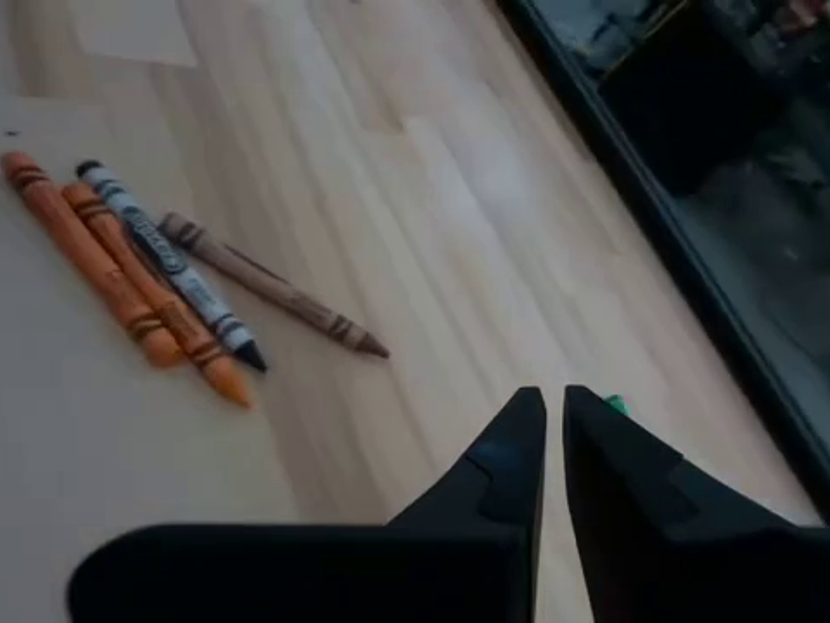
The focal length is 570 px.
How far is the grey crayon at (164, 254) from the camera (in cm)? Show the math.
Real size ≈ 9.0 cm
Edges: (84, 163), (264, 369)
Apparent size = √((264 - 84)² + (369 - 163)²) = 274 px
Depth = focal length · real size / apparent size = 570 · 9.0 / 274 = 18.7 cm
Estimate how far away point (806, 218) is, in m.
2.645
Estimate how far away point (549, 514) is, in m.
0.222
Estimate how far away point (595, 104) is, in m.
0.408
